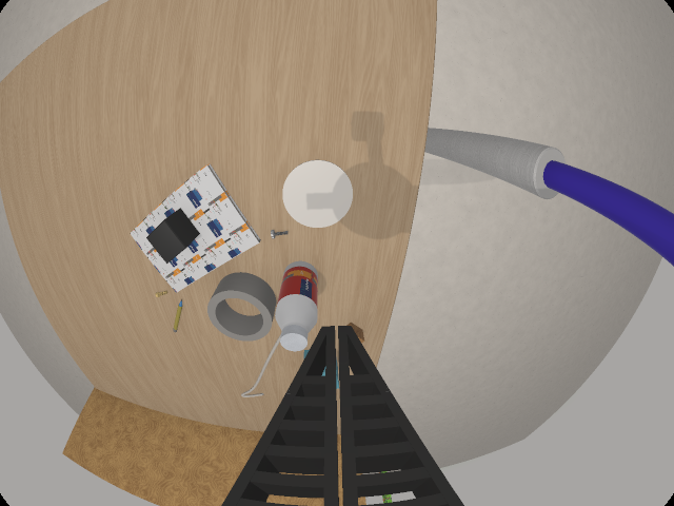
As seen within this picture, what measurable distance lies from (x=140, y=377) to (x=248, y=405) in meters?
0.333

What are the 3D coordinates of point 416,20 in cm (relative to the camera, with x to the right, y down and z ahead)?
(10.1, -29.4, 22.1)

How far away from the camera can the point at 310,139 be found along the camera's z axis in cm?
29.4

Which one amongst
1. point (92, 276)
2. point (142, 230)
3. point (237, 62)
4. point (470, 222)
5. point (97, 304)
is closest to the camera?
point (237, 62)

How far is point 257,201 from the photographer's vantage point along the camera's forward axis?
327 mm

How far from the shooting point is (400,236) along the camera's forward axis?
36.4 centimetres

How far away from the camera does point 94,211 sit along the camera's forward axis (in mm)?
305

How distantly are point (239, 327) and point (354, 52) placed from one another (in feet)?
1.411

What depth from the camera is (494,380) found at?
171.0cm

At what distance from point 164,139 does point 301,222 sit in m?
0.230

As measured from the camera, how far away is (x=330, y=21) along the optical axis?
0.222 m

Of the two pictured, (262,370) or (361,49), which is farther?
(262,370)

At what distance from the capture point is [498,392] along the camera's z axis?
73.08 inches

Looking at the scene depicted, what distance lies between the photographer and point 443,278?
1.154 meters

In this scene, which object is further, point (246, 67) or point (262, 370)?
point (262, 370)

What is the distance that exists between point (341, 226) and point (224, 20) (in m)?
0.327

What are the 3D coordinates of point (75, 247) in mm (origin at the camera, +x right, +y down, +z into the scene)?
(-533, -12, 330)
